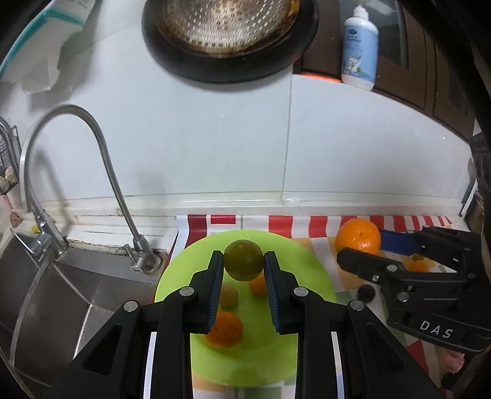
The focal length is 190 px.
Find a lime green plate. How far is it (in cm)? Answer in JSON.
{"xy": [264, 356], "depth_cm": 15.1}
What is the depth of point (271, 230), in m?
0.314
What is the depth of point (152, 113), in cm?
22.5
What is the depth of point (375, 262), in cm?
9.8
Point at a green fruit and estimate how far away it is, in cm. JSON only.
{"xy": [242, 255], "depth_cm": 11.4}
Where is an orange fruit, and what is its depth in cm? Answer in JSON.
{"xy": [360, 234], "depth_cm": 12.2}
